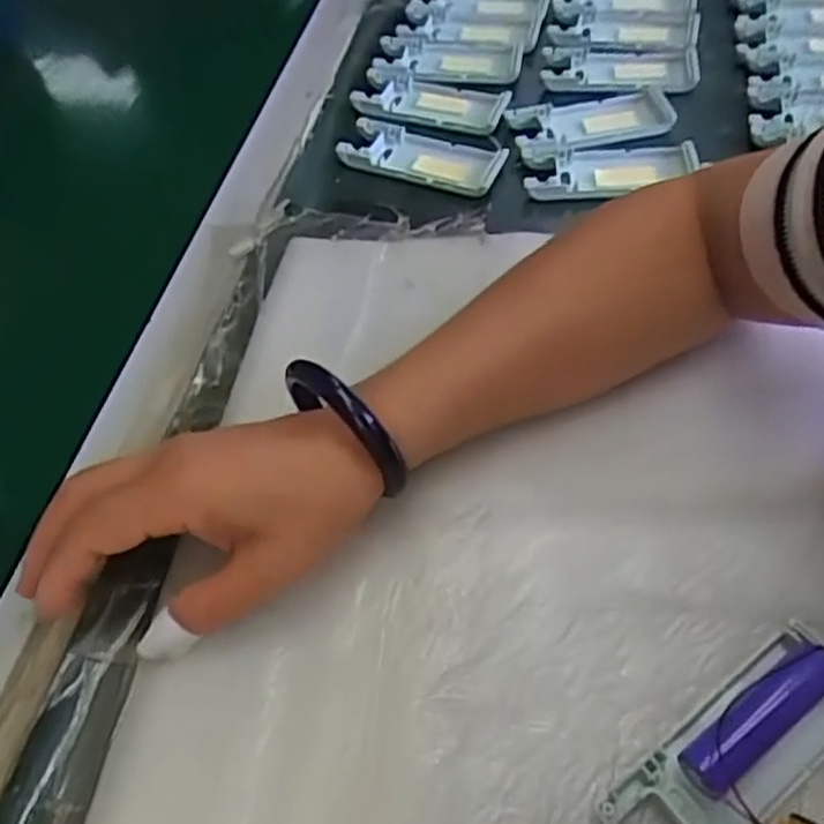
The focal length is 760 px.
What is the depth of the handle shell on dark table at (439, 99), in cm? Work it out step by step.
Endpoints: (354, 91), (502, 115)
Real span: about 10.3 cm
Span in the image = sqrt((502 - 354)^2 + (115 - 91)^2) = 150 px
Distance from the camera = focal length * real span / span in the image = 760 * 10.3 / 150 = 52.2 cm
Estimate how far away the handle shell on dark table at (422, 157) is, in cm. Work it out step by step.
Endpoints: (340, 141), (497, 176)
Real span: about 10.2 cm
Span in the image = sqrt((497 - 340)^2 + (176 - 141)^2) = 161 px
Distance from the camera = focal length * real span / span in the image = 760 * 10.2 / 161 = 48.1 cm
